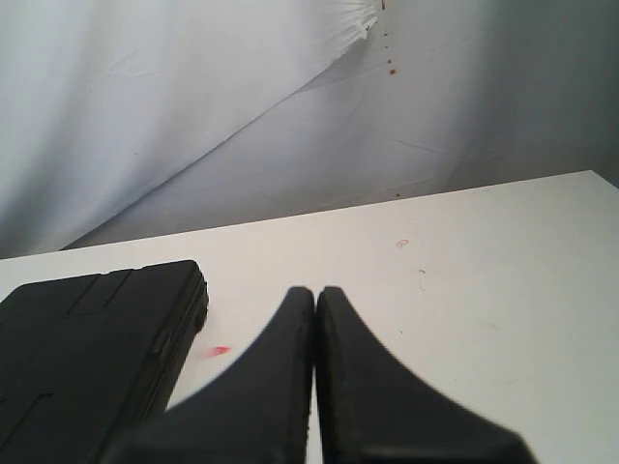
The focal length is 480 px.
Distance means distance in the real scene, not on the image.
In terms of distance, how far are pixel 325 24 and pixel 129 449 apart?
82.9 centimetres

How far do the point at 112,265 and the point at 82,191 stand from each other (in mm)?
358

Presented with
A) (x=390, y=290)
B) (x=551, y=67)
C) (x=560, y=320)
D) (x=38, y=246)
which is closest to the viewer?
(x=560, y=320)

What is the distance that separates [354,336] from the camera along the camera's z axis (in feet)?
0.292

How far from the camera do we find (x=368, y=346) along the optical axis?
8.5 centimetres

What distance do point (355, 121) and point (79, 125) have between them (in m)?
0.516

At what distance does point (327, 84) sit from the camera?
2.827 feet

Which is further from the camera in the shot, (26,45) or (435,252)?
(26,45)

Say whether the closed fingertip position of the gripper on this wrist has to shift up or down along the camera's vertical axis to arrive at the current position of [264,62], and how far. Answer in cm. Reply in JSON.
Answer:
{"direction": "up", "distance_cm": 29.8}

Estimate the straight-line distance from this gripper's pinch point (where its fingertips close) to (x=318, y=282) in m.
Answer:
0.434

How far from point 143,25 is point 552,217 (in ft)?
2.300

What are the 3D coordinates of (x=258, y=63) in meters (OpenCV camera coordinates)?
(-0.087, -0.263, 0.839)

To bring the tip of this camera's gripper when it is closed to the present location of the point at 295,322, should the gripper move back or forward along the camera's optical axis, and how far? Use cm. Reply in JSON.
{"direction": "back", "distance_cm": 2.4}

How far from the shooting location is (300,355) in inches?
3.28

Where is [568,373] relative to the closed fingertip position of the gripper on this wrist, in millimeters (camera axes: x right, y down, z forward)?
(200, 91, 254)

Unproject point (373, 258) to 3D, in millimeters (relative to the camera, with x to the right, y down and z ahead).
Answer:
(80, 55, 578)

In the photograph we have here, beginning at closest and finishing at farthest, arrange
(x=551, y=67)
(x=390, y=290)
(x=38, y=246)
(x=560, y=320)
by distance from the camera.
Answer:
(x=560, y=320)
(x=390, y=290)
(x=551, y=67)
(x=38, y=246)

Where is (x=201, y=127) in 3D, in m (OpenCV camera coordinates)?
(-0.201, -0.162, 0.898)

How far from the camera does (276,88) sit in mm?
859

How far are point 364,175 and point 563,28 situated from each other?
0.415 metres

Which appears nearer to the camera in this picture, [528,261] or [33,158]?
[528,261]

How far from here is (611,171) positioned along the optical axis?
0.915 metres

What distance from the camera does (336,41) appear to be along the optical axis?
0.817 meters

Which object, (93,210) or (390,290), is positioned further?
(93,210)

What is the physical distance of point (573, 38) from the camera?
0.807 meters

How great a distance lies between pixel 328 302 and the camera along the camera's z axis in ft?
0.347

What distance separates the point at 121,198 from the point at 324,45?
50.7cm
